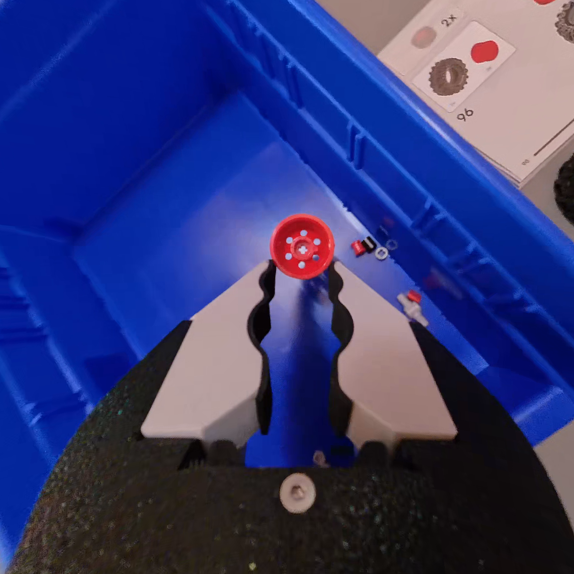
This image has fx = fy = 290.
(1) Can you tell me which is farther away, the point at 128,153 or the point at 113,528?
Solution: It's the point at 128,153.
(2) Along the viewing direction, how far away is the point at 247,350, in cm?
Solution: It's 8 cm away.
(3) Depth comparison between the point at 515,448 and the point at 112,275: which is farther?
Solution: I'd go with the point at 112,275.
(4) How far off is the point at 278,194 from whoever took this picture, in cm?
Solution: Somewhere near 20 cm.
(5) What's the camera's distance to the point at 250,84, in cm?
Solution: That's 19 cm.
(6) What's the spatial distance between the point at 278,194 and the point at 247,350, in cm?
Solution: Around 15 cm, point to point.
